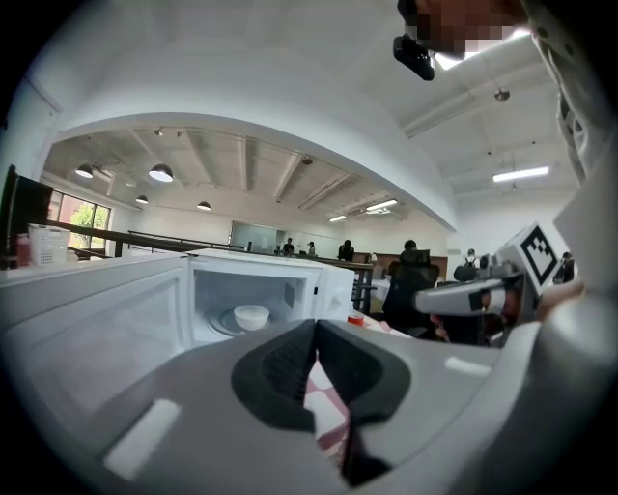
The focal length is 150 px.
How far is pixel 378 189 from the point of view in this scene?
3.98 metres

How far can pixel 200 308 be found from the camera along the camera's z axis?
1.260 feet

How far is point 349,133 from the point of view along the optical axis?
1.50m

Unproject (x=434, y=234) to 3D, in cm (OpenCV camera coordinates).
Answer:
(384.5, -39.9, 375.6)

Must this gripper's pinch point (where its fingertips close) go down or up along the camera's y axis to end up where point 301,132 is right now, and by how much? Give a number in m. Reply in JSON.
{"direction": "up", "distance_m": 1.198}

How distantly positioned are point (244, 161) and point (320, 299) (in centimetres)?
422.9

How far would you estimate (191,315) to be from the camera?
25.9 centimetres

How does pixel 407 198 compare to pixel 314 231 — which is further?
pixel 314 231

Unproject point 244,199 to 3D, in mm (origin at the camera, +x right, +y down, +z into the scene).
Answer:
(-2375, -1704, 4805)

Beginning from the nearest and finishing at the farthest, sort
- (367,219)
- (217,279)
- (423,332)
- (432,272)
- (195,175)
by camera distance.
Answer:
(217,279), (423,332), (432,272), (195,175), (367,219)

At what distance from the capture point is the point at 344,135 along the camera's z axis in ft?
4.81

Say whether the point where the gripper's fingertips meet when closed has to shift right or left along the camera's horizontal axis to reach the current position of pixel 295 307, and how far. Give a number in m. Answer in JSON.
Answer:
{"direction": "left", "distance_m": 0.055}

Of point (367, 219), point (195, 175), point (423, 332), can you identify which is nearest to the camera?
point (423, 332)

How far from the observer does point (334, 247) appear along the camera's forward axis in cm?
542.6

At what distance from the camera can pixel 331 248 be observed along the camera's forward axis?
542.5cm

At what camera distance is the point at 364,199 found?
4.57m

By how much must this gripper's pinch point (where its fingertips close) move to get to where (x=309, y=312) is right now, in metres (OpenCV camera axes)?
(-0.013, 0.134, 0.284)

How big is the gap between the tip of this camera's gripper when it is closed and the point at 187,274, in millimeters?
296

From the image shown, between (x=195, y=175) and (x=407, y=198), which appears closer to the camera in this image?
(x=407, y=198)

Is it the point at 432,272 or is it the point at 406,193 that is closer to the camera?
the point at 432,272

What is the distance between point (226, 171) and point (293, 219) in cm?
281.5

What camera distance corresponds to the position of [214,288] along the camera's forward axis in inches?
19.36

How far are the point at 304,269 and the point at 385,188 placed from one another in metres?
2.13

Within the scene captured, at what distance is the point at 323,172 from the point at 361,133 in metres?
2.20

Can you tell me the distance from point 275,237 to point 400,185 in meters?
4.33

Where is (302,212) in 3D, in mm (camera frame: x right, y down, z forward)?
(-328, -1360, 5542)

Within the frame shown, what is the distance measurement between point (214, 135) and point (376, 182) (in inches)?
139.29
